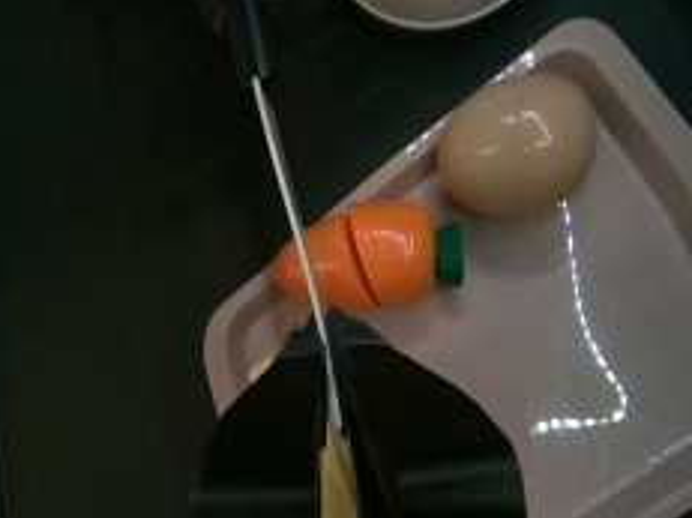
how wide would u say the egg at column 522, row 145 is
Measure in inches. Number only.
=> 2.6
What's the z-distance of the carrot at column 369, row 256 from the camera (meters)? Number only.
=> 0.218
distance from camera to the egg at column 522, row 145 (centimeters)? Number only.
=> 20.0
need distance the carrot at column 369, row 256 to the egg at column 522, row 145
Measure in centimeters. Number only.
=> 7.5
